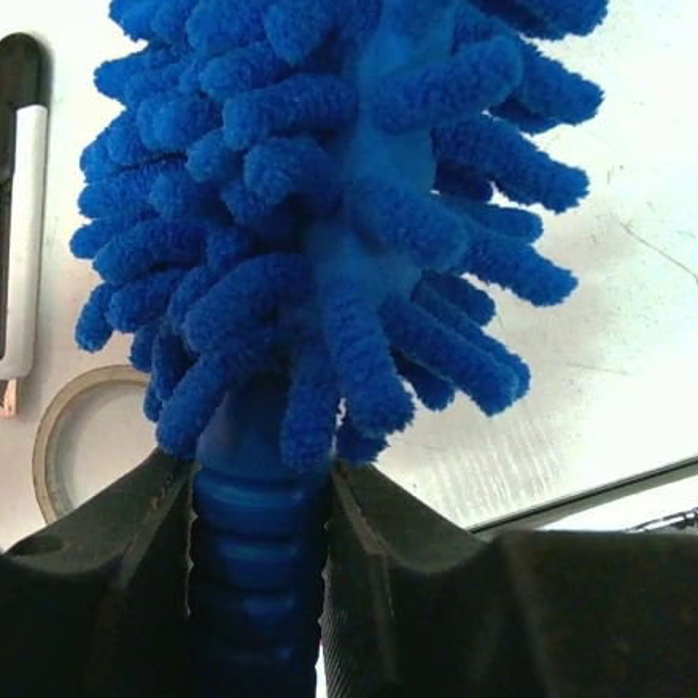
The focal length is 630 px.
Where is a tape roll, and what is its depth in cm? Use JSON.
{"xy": [80, 453], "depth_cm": 27.5}
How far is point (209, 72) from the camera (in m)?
0.09
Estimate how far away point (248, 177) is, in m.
0.09
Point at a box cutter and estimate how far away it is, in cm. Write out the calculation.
Position in the image: (11, 213)
Endpoints: (3, 414), (21, 34)
Span in the image = sqrt((21 - 3)**2 + (414 - 34)**2) = 380 px
Real span ~ 16.4 cm
Depth = focal length * real span / span in the image = 630 * 16.4 / 380 = 27.2 cm
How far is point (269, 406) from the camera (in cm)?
10.6
